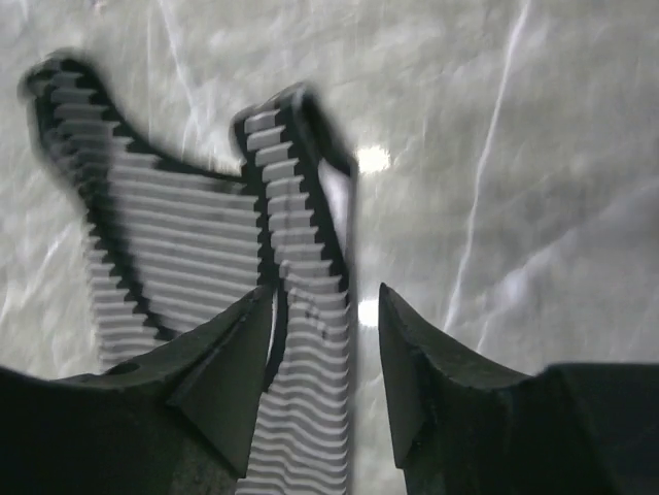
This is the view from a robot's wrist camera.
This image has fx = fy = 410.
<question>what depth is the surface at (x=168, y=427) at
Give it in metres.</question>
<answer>0.060</answer>
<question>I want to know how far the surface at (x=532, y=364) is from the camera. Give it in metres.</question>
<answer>0.212</answer>
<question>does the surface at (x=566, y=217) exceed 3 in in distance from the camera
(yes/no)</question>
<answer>Yes.</answer>
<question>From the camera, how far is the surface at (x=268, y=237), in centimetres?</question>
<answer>24.2</answer>
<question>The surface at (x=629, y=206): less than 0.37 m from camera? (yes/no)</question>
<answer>Yes.</answer>
